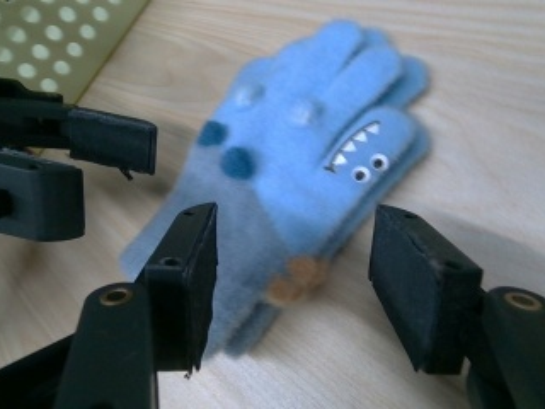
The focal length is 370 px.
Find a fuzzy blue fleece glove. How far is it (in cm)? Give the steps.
Pixel: (312, 140)
Opposite edges: (207, 122), (349, 237)
Span in the image = sqrt((349 - 207)^2 + (237 - 122)^2) = 183 px
True span ≈ 7.3 cm
Depth = focal length * true span / span in the image = 370 * 7.3 / 183 = 14.8 cm
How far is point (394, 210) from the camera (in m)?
0.092
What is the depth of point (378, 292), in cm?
9.5
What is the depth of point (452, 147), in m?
0.127
